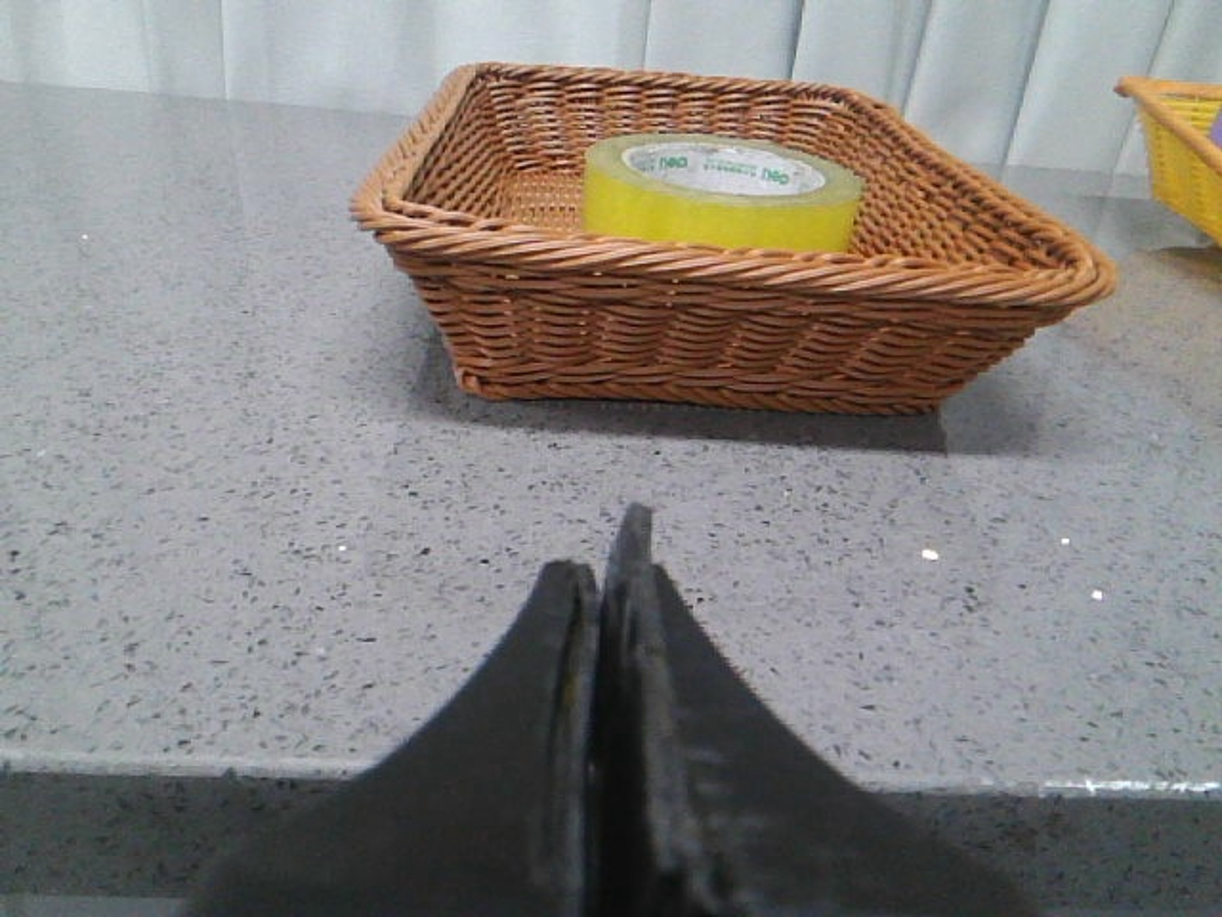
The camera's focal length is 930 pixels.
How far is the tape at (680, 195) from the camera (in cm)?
35.2
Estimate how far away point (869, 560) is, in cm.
25.6
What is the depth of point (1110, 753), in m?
0.202
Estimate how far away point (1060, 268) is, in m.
0.307
